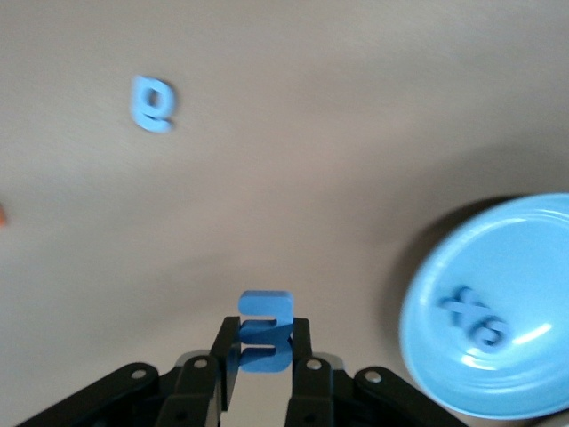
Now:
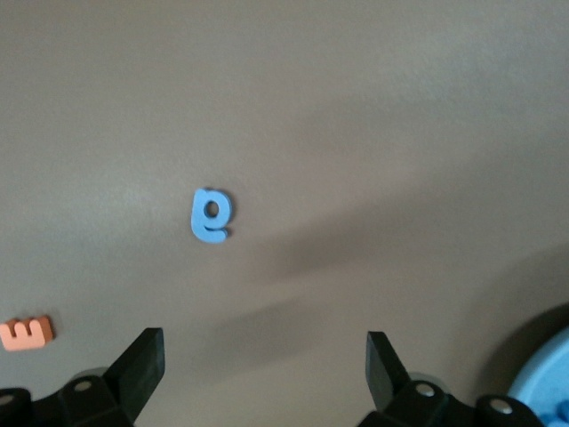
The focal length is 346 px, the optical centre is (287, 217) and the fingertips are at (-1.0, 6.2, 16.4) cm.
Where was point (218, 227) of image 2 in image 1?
[159, 117]
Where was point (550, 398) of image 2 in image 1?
[450, 284]
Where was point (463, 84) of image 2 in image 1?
out of view
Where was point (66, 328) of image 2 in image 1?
[18, 215]
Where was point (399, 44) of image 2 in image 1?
out of view
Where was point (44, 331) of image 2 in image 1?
out of view
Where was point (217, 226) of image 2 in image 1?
[158, 116]
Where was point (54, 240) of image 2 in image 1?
out of view
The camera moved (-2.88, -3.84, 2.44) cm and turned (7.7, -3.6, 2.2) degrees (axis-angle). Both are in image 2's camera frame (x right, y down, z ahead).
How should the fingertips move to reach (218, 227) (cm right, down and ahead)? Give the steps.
Same point in image 1: (159, 117)
Lens distortion: small
With the camera's turn undone = (159, 117) rotated by (-7.7, 3.6, -2.2) degrees = (184, 172)
Shift in y = 172 - 227 = -55 px
Pixels from centre = 172 - 217 = -45 px
Depth = (focal length * move down - pixels from centre * move ahead) / shift = (346 * (-3.84) - (-45) * 2.44) / (-55) = (-1328.64 - (-109.8)) / (-55) = -1218.84 / (-55) = 22.2 cm
Right of the camera = (x - centre x) * depth / focal length = (218 - 287) * 22.2 / 346 = -4.4 cm
Down from the camera = (y - centre y) * depth / focal length = (227 - 217) * 22.2 / 346 = 0.6 cm
Offset = (right, down, depth) - fingertips = (-4.4, 0.6, 22.2) - (-1.0, 6.2, 16.4) = (-3.4, -5.6, 5.8) cm
Between the fingers? no
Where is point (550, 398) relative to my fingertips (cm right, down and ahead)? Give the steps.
Same point in image 1: (450, 284)
Lens distortion: small
With the camera's turn undone = (450, 284) rotated by (-7.7, 3.6, -2.2) degrees = (487, 330)
Shift in y = 330 - 398 = -68 px
Pixels from centre = 330 - 217 = 113 px
Depth = (focal length * move down - pixels from centre * move ahead) / shift = (346 * (-3.84) - 113 * 2.44) / (-68) = (-1328.64 - 275.72) / (-68) = -1604.36 / (-68) = 23.6 cm
Right of the camera ≈ 18.1 cm
Down from the camera ≈ 12.4 cm
Offset = (right, down, depth) - fingertips = (18.1, 12.4, 23.6) - (-1.0, 6.2, 16.4) = (19.1, 6.2, 7.2) cm
Between the fingers? no
